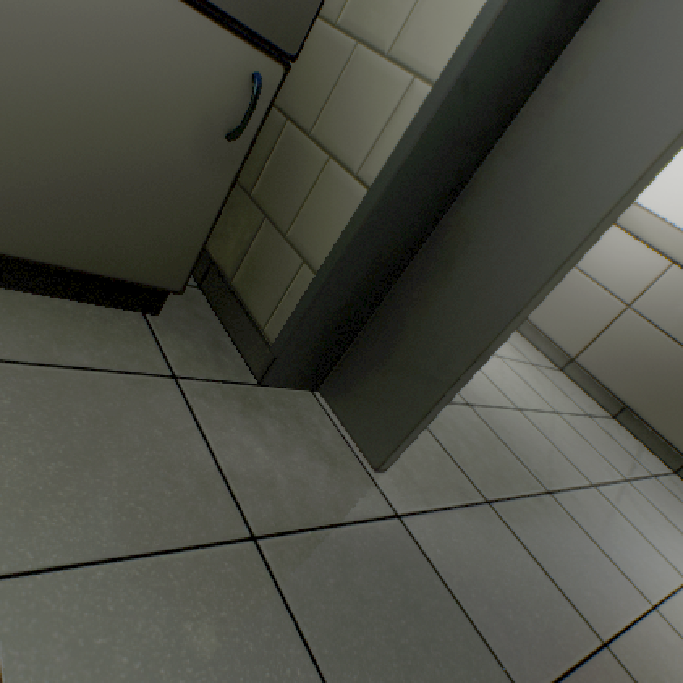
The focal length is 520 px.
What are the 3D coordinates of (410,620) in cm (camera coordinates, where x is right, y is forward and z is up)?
(15, 109, -62)

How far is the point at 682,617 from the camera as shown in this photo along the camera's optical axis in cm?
189

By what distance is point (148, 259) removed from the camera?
1331mm

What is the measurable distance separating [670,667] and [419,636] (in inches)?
40.0

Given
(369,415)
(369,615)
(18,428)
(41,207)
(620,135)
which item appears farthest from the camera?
(369,415)

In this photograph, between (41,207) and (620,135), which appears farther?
(620,135)

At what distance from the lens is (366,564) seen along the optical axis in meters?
1.16

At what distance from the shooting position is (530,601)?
1422 mm

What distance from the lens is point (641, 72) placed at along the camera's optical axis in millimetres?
1215

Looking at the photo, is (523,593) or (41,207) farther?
(523,593)

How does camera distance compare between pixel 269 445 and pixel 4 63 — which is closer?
pixel 4 63

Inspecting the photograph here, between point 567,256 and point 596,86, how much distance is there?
36 centimetres

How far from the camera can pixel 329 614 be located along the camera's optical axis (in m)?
0.98

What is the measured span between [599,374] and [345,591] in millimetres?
3475

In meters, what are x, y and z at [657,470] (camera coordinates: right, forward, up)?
(1.94, 3.39, -0.83)

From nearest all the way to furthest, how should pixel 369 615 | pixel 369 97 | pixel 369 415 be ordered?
1. pixel 369 615
2. pixel 369 97
3. pixel 369 415

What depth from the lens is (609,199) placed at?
121 centimetres

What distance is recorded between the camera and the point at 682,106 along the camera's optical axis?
115 centimetres

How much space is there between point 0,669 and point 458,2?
150 cm

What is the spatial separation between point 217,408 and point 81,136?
0.68 meters

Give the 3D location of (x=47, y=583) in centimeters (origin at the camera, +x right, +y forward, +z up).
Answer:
(-45, 71, -37)

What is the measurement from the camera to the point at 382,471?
153 centimetres

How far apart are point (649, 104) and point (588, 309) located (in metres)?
3.18
